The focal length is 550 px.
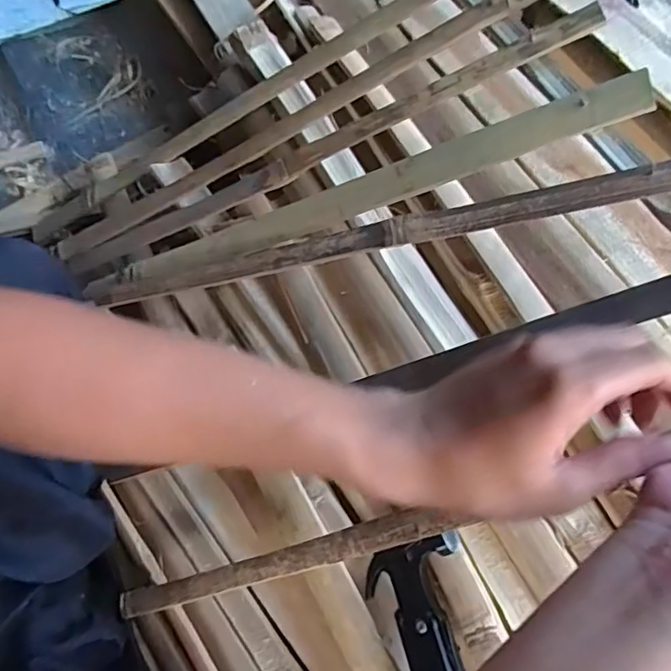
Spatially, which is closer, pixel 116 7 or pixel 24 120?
pixel 24 120

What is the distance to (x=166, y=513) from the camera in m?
0.46

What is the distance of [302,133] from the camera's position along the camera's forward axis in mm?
455

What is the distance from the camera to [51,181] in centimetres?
66.3

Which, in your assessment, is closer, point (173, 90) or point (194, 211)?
point (194, 211)

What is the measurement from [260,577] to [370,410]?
0.577 feet

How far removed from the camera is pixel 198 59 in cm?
68.3

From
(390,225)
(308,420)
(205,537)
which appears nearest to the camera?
(308,420)

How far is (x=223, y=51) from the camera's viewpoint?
1.847ft

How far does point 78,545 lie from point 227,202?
0.29m

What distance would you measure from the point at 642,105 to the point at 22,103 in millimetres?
710

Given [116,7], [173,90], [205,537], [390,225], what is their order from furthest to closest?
[116,7] → [173,90] → [205,537] → [390,225]

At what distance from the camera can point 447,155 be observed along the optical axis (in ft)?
1.22

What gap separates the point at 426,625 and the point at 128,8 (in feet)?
2.83

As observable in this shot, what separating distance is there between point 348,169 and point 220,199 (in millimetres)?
114

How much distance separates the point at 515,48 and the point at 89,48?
0.62 meters

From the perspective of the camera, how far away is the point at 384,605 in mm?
379

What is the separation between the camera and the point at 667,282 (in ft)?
0.98

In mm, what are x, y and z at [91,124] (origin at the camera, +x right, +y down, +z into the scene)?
(-299, -260, 693)

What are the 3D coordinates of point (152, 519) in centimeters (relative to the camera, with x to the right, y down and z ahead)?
(-14.7, 14.9, 46.1)

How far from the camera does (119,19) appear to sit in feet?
2.57

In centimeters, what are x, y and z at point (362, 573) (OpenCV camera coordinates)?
(1.9, 16.7, 39.1)

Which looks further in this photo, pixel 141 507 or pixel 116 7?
pixel 116 7
